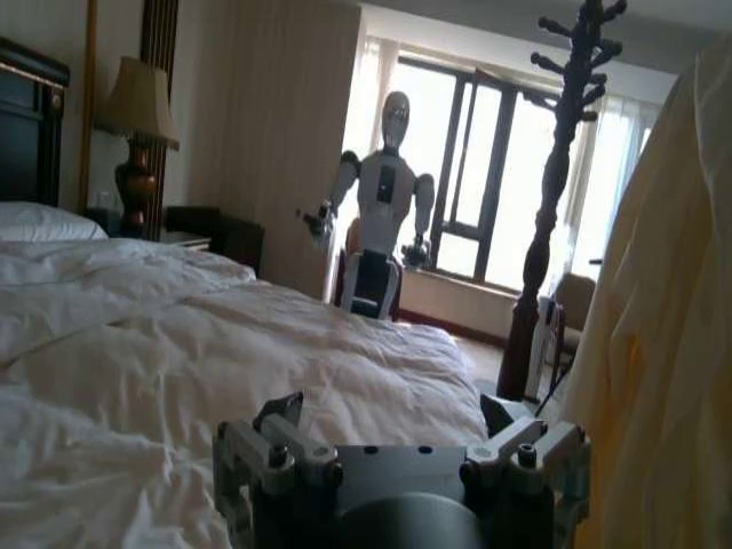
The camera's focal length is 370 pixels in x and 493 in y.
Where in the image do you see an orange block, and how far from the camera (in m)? I can't spot any orange block.
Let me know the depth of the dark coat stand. about 1.26 metres
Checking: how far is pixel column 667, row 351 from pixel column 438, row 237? about 4.21 metres
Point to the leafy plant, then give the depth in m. The camera can't see the leafy plant from here.
